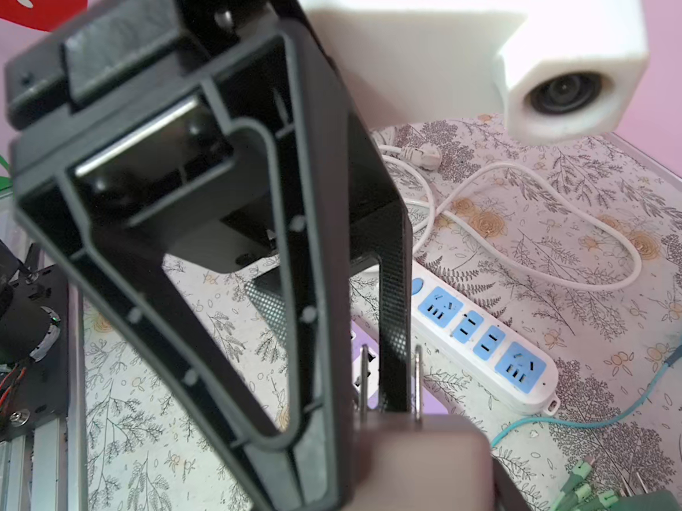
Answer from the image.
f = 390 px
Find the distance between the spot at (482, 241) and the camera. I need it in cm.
44 centimeters.
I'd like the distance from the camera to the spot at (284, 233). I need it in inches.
3 inches.
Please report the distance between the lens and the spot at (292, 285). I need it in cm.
7 centimeters.
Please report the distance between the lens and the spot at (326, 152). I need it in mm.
76 millimeters.
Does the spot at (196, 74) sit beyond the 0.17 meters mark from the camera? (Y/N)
N.
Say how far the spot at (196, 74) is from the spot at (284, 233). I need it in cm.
3 centimeters.
